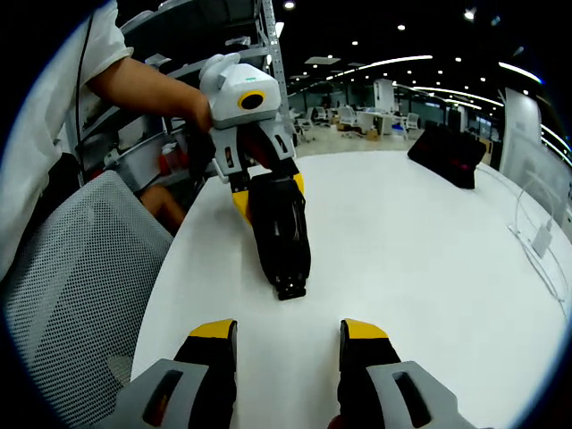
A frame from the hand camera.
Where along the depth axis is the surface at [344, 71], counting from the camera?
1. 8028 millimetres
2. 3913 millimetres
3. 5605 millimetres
2

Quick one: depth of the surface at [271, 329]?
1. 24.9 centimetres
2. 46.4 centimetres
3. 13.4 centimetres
3

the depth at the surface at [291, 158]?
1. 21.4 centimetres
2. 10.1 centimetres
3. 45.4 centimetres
1

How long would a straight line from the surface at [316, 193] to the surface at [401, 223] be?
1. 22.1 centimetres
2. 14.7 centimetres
2

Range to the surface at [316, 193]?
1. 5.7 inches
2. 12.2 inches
2

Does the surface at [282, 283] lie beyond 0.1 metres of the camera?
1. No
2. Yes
2

